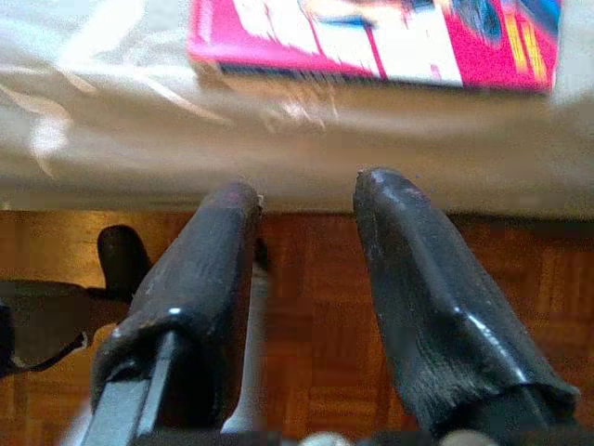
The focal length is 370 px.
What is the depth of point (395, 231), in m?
0.070
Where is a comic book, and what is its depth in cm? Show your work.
Position in the image: (469, 44)
Endpoints: (188, 45), (557, 45)
Size in pixels = 557 - 188 = 369 px
True size ≈ 23.4 cm
Depth = focal length × true size / size in pixels = 370 × 23.4 / 369 = 23.5 cm
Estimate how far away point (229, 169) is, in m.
0.270
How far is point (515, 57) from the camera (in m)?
0.233
